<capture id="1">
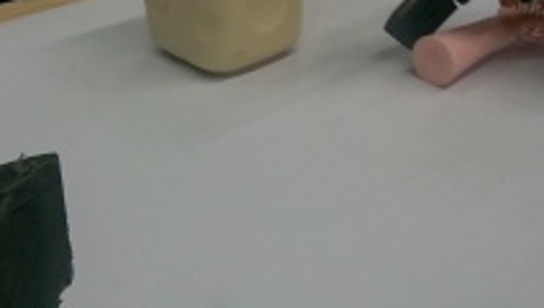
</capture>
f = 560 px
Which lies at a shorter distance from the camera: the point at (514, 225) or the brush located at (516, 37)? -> The point at (514, 225).
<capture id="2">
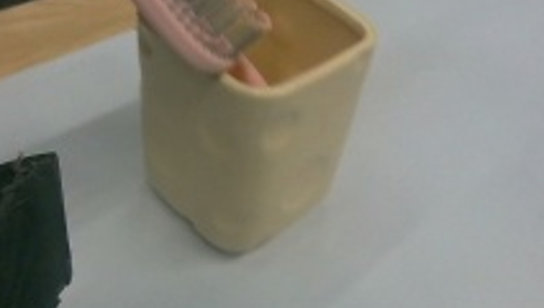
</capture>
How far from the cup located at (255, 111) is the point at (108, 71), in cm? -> 19.2 centimetres.
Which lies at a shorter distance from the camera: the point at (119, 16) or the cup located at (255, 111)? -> The cup located at (255, 111).
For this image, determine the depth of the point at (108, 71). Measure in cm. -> 36.8 centimetres.
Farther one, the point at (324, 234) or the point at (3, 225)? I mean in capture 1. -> The point at (324, 234).
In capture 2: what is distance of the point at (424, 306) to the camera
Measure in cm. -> 27.7 centimetres.
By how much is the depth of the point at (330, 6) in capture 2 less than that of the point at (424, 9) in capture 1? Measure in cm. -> 7.8 centimetres.
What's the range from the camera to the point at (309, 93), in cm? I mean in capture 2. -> 21.7 centimetres.
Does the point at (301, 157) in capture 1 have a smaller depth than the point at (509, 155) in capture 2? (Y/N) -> Y.
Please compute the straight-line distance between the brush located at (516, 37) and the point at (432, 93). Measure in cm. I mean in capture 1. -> 9.2 centimetres.
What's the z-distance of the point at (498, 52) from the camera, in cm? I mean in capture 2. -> 44.6 centimetres.
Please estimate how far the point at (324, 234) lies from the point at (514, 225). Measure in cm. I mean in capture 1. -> 8.2 centimetres.
